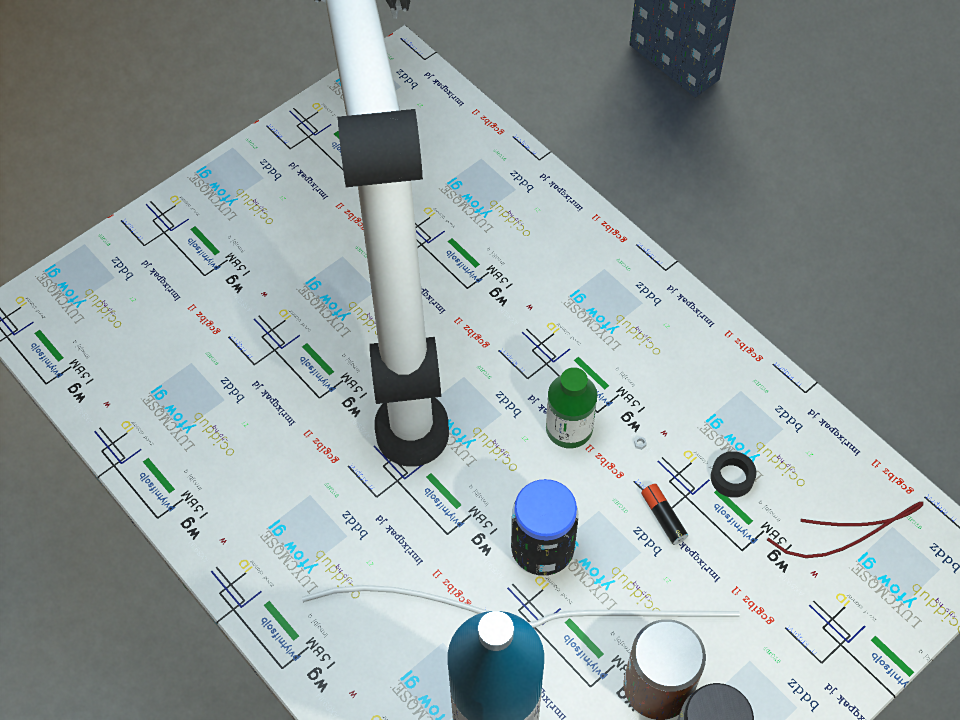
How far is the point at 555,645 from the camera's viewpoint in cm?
150.8

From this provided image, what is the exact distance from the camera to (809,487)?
62.95 inches

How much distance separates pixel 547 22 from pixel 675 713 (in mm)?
1966

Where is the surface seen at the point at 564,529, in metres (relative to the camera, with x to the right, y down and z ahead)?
(0.088, 0.177, 1.456)

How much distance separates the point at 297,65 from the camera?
301.8 cm

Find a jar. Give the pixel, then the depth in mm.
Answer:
(544, 527), 1456 mm

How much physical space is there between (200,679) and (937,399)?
1419 mm

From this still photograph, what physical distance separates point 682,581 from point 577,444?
199mm

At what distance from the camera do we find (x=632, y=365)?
5.517 feet

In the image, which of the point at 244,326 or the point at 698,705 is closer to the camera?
the point at 698,705

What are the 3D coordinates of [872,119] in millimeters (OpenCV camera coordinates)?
(822, -504, 2928)

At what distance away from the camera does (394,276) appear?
1364mm

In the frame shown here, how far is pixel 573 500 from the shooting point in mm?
1471

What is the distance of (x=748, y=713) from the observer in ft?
4.465

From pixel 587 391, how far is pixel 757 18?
5.842 ft

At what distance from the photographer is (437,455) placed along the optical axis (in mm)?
1615

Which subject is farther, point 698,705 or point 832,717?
point 832,717

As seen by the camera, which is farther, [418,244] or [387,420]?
[418,244]
